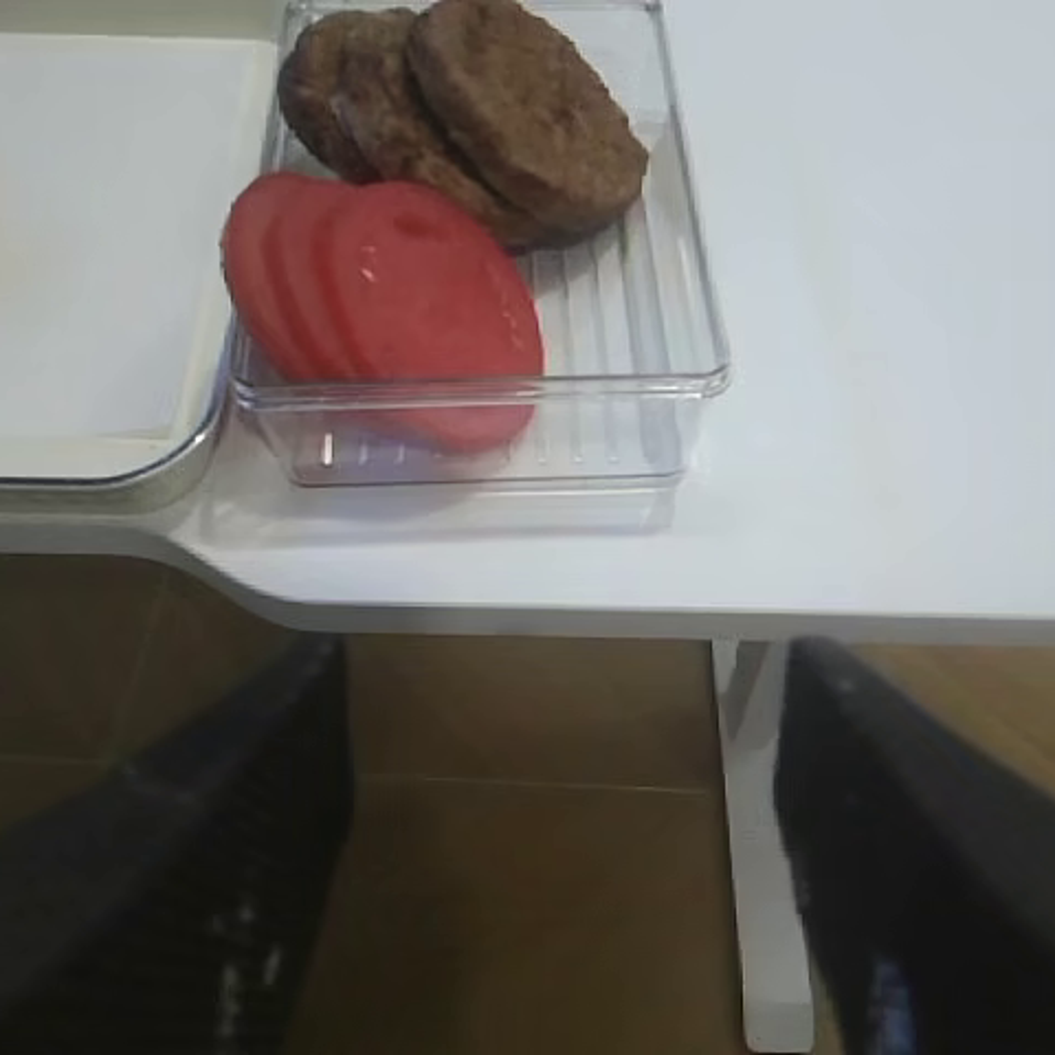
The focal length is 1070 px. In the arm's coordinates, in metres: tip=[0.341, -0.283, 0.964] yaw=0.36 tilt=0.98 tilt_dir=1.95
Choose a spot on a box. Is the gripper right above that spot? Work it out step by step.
Box: pixel (620, 431)
Where the gripper would land: (580, 978)
Gap right in the image: about 0.013 m
Gap up in the image: about 0.159 m
Image right, in the arm's axes = (cos(yaw), sin(yaw)) = (cos(0.36), sin(0.36)) = (0.936, 0.352)
Image up, in the arm's axes = (-sin(yaw), cos(yaw)) = (-0.352, 0.936)
Move = gap right * image right + gap up * image up = 0.013 * (0.936, 0.352) + 0.159 * (-0.352, 0.936) = (-0.044, 0.153) m
New position = tip + move = (0.341, -0.283) + (-0.044, 0.153) = (0.297, -0.130) m
Distance to move = sqrt((-0.044)^2 + 0.153^2) = 0.159 m
Lined up (within 0.02 m)? 0.159 >= 0.02, so no
